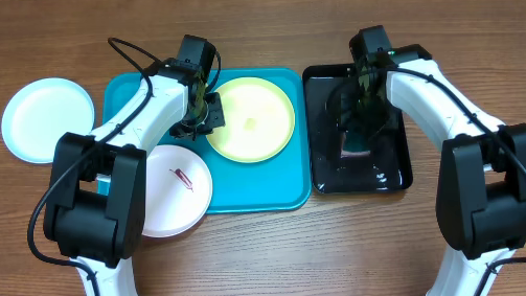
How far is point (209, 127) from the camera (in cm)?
84.5
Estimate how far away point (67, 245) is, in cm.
51.9
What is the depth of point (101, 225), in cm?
49.9
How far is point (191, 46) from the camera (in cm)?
75.1
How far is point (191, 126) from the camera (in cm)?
81.7
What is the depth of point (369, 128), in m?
0.828
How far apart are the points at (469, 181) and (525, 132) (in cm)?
7.8
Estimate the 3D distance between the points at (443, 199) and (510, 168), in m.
0.082
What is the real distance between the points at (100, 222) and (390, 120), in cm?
53.8
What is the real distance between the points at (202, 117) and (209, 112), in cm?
3.1
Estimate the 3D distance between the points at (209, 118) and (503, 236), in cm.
49.2
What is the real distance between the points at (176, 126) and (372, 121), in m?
0.342
